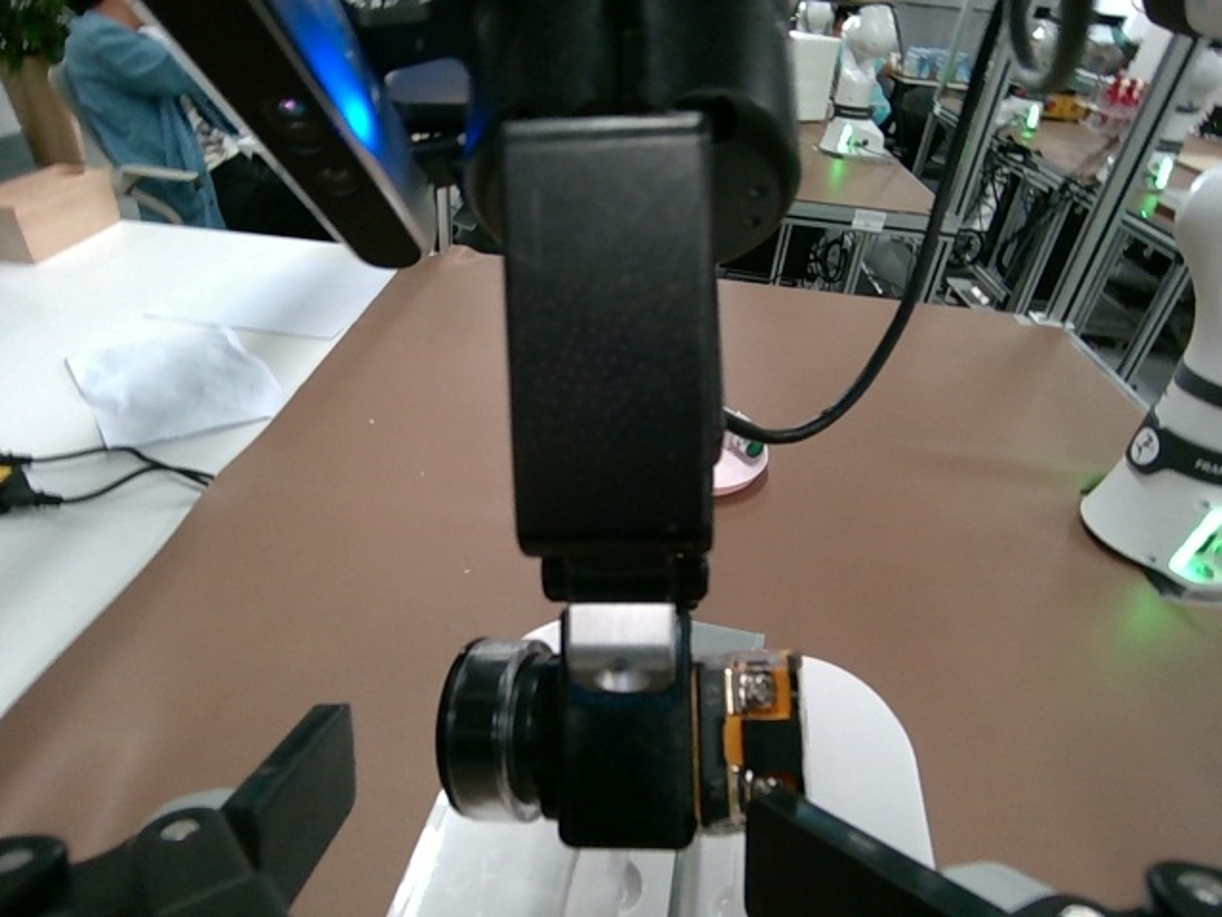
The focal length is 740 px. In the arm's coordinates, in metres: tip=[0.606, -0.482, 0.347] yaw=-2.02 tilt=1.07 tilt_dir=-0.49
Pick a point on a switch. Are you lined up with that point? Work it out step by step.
Switch: at (631, 736)
Going straight down, the gripper lands at: (569, 773)
Gap right in the picture ~ 0.013 m
Gap up in the picture ~ 0.004 m
Picture right, in the arm's axes = (cos(yaw), sin(yaw)) = (cos(-2.02), sin(-2.02)) = (-0.434, -0.901)
Picture up, in the arm's axes = (-sin(yaw), cos(yaw)) = (0.901, -0.434)
Move = gap right * picture right + gap up * picture up = 0.013 * (-0.434, -0.901) + 0.004 * (0.901, -0.434) = (-0.002, -0.013) m
Target = tip + move = (0.606, -0.482) + (-0.002, -0.013) = (0.604, -0.495) m
Distance to move = sqrt((-0.002)**2 + (-0.013)**2) = 0.013 m
Lined up (within 0.02 m)? 0.013 < 0.02, so yes
